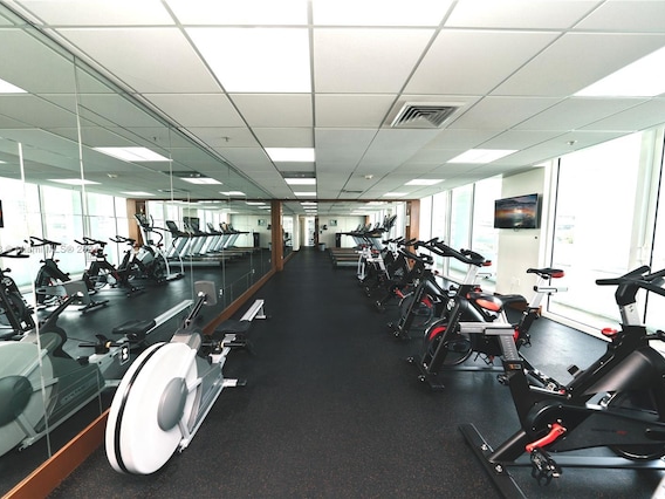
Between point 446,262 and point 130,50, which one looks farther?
point 446,262

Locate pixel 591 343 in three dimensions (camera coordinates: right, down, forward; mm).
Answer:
(3569, 1305, 3716)

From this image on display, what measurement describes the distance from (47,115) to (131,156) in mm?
1233

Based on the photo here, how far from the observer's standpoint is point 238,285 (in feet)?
17.6

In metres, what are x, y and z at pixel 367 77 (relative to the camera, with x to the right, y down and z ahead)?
(0.25, -1.29, 1.95)

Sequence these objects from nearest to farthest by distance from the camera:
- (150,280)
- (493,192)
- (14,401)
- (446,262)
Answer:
(14,401) → (150,280) → (493,192) → (446,262)

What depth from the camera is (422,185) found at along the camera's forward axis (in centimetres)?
682

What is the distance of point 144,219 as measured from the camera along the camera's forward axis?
3.83 metres

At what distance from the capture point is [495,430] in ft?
6.71

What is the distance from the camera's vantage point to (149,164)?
404 cm

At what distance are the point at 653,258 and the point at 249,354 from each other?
16.9ft

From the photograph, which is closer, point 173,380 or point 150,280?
point 173,380

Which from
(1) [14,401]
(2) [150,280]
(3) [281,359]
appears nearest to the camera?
(1) [14,401]

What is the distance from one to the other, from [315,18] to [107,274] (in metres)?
3.57

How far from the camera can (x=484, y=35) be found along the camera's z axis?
1575 millimetres

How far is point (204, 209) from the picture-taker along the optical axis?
6180 mm

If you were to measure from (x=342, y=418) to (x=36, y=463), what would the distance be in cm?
200

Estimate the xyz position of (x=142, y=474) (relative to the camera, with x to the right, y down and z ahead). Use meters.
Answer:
(-1.18, 1.39, 1.54)

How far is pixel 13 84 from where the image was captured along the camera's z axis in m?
1.93

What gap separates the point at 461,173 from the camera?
18.1 feet

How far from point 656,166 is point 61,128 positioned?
6984mm

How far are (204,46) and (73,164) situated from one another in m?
1.68
